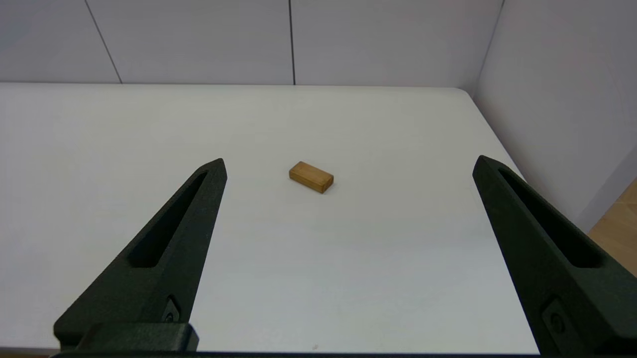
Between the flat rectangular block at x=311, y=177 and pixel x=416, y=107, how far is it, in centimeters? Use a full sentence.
distance from pixel x=416, y=107 to the flat rectangular block at x=311, y=177 is roughly 31.3 cm

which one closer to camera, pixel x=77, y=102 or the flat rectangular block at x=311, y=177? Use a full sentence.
The nearer to the camera, of pixel x=77, y=102 and the flat rectangular block at x=311, y=177, is the flat rectangular block at x=311, y=177.

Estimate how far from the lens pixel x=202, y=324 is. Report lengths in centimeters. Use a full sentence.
The camera sees pixel x=202, y=324 at a depth of 30.1 cm.

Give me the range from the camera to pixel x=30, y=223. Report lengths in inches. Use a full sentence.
From the viewpoint of this photo, pixel x=30, y=223 is 15.9 in away.

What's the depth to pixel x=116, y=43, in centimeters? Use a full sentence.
From where the picture was taken, pixel x=116, y=43 is about 66.0 cm away.

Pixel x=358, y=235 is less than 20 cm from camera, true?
No

